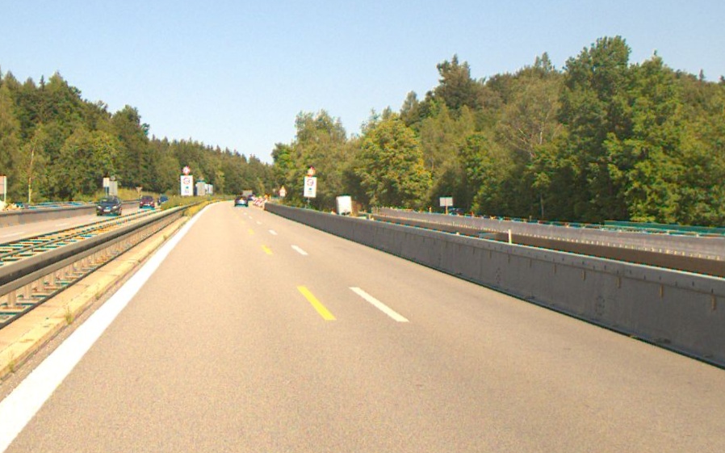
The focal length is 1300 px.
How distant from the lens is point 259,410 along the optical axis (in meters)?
9.09

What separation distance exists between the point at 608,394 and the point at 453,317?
6.29 m

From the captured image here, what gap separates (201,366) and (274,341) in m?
1.92

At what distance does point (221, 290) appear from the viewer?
66.6ft

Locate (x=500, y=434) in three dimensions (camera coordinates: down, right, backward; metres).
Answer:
(1.26, 0.87, -8.45)

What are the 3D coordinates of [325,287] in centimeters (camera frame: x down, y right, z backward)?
(95, -61, -2116)

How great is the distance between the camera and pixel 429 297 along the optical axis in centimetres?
1956

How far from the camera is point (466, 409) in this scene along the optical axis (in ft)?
30.7

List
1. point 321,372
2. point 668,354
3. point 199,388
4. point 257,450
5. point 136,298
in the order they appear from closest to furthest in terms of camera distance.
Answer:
1. point 257,450
2. point 199,388
3. point 321,372
4. point 668,354
5. point 136,298

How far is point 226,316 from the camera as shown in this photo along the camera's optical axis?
1587 centimetres

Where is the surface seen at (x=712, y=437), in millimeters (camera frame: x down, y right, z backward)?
(1299, 2256, -8719)

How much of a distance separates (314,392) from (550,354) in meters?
3.64

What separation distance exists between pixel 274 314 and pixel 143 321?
2.11 metres

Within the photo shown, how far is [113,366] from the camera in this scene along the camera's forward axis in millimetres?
11100

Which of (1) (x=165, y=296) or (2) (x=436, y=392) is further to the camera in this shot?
(1) (x=165, y=296)

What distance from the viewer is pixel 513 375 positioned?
1127 centimetres

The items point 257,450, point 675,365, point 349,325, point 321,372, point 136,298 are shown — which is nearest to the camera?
point 257,450

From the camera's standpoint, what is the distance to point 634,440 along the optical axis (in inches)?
330

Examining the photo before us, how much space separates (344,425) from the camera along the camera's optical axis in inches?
341

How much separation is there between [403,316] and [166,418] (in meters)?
8.02

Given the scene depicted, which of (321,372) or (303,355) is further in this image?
(303,355)

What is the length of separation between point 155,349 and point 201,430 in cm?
431

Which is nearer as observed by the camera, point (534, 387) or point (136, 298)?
point (534, 387)
